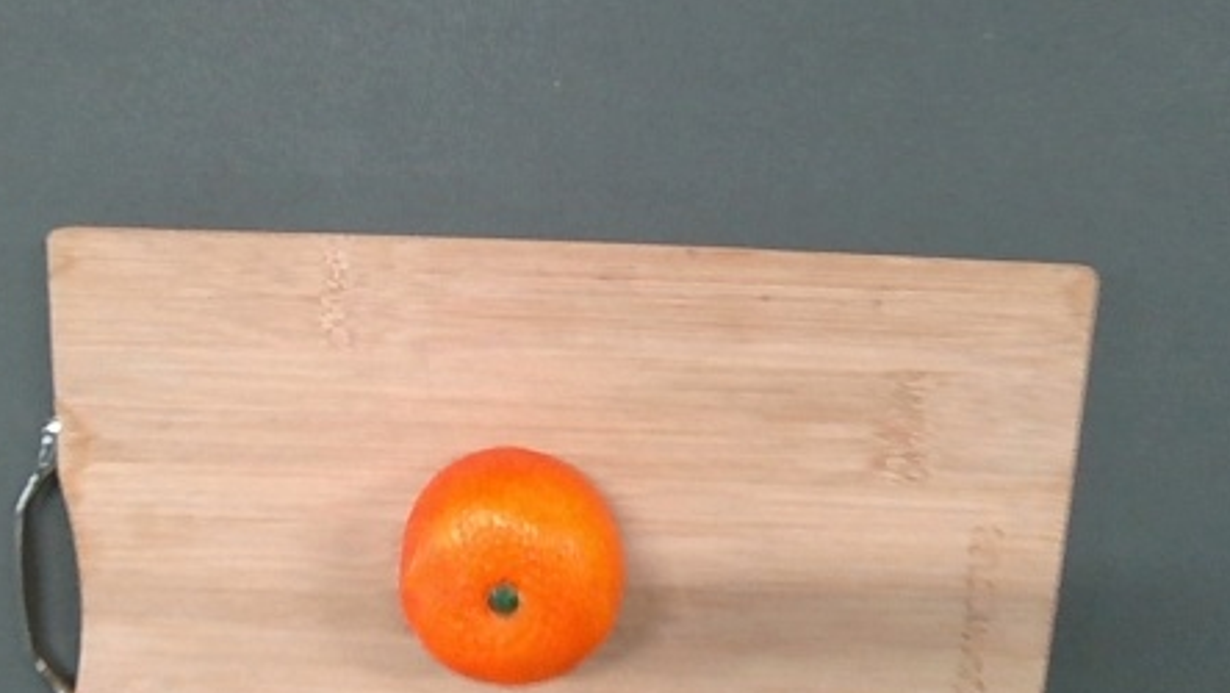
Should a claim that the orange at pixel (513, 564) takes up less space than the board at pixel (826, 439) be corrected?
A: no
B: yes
A
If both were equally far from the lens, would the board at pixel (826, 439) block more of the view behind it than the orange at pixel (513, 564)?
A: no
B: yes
B
